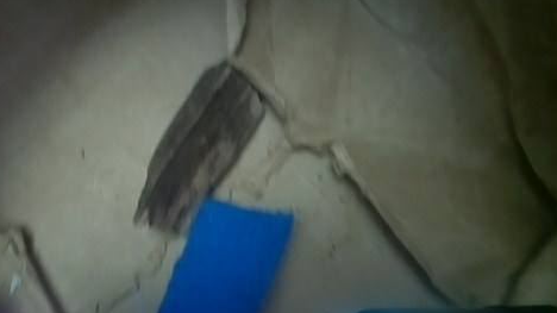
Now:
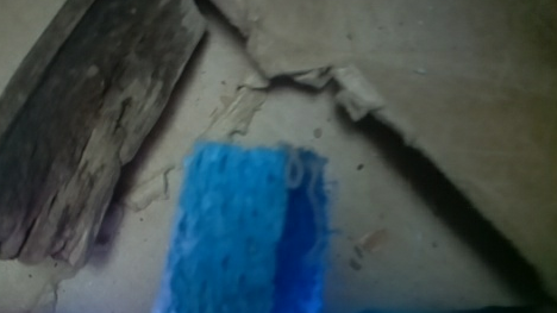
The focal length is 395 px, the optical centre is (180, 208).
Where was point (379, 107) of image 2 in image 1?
[350, 172]
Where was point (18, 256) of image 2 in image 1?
[159, 227]
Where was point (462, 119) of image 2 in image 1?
[404, 180]
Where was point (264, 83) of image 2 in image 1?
[291, 149]
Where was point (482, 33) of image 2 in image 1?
[435, 125]
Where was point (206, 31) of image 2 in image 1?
[263, 112]
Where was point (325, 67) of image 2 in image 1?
[327, 142]
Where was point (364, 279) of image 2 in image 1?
[334, 262]
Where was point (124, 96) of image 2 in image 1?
[216, 152]
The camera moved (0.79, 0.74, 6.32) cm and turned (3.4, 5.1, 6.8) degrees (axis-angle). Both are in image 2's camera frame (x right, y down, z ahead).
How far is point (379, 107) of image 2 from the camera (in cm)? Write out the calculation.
In image 1: (350, 172)
Lens distortion: small
Corrected for the turn = (350, 172) rotated by (-3.4, -5.1, -6.8) degrees = (305, 179)
Disparity in x = 305 - 379 = -74 px
Pixels from centre = 305 - 180 = 125 px
Depth = (focal length * move right - pixels from centre * move ahead) / disparity = (395 * 0.79 - 125 * 6.32) / (-74) = (312.05 - 790) / (-74) = -477.95 / (-74) = 6.5 cm
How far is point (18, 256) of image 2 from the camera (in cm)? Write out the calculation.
In image 1: (159, 227)
Lens distortion: small
Corrected for the turn = (159, 227) rotated by (-3.4, -5.1, -6.8) degrees = (127, 255)
Disparity in x = 127 - 18 = 109 px
Pixels from centre = 127 - 180 = -53 px
Depth = (focal length * move right - pixels from centre * move ahead) / disparity = (395 * 0.79 - (-53) * 6.32) / 109 = (312.05 - (-334.96)) / 109 = 647.01 / 109 = 5.9 cm
